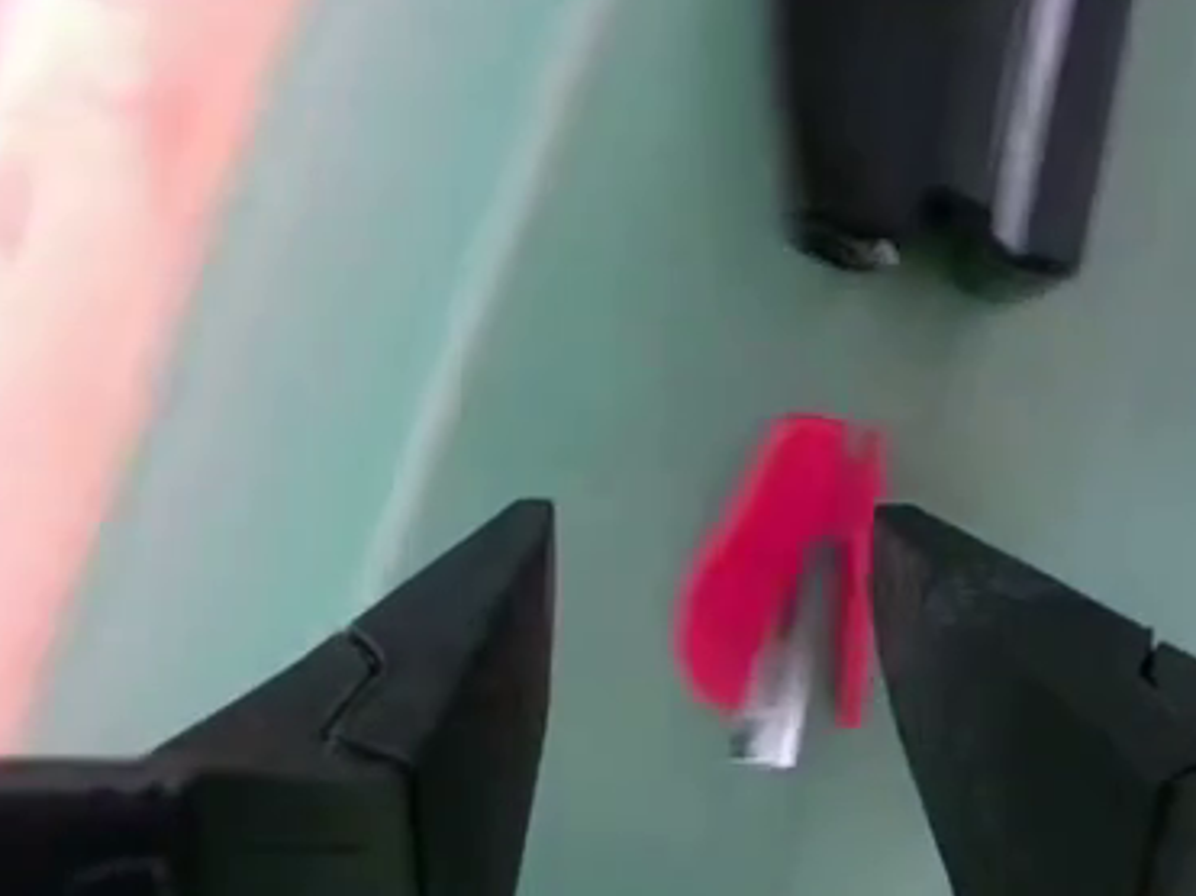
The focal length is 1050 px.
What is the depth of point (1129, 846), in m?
0.062
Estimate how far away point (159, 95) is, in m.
0.161
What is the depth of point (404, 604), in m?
0.080
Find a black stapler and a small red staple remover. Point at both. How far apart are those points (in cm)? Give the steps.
Black stapler: pixel (965, 24), depth: about 12.2 cm
Small red staple remover: pixel (775, 584), depth: about 14.7 cm
Gap across the image: about 7.3 cm
Depth gap = 14.7 - 12.2 = 2.5 cm
Straight-line distance = sqrt(gap across the image^2 + depth gap^2) = sqrt(7.3^2 + 2.5^2) = 7.7 cm
